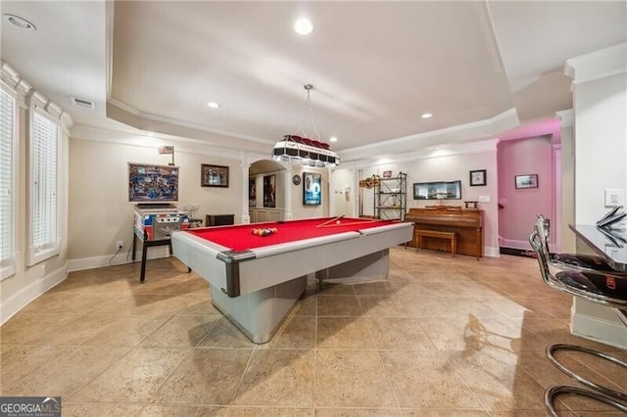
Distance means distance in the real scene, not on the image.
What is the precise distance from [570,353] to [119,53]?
4735 millimetres

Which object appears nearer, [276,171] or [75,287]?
[75,287]

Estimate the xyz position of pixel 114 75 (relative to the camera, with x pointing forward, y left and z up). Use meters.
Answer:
(2.61, 2.34, 1.56)

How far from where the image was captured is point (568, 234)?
3242mm

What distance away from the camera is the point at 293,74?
2.59m

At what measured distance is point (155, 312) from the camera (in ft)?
7.47

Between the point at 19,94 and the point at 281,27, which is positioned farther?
the point at 19,94

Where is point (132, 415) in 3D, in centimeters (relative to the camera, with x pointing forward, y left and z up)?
(119, 97, -111)

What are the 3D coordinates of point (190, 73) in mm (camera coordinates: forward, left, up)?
(2582, 1431, 1567)

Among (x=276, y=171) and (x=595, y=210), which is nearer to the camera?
(x=595, y=210)

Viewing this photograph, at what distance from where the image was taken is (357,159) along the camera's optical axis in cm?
641

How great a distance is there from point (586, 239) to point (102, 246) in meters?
5.92

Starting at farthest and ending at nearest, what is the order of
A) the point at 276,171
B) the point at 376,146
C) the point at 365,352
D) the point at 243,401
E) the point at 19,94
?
the point at 276,171
the point at 376,146
the point at 19,94
the point at 365,352
the point at 243,401

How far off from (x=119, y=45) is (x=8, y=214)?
2.00 meters

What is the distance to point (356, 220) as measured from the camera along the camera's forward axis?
354 cm

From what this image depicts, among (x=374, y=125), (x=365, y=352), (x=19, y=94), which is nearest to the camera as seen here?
(x=365, y=352)

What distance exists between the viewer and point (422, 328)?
6.64ft

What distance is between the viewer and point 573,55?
1880 mm

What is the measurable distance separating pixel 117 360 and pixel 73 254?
10.5ft

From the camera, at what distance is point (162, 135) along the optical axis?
13.6ft

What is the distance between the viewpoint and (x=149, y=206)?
13.5 ft

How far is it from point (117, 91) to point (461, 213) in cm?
625

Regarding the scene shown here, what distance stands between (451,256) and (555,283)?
11.5 feet
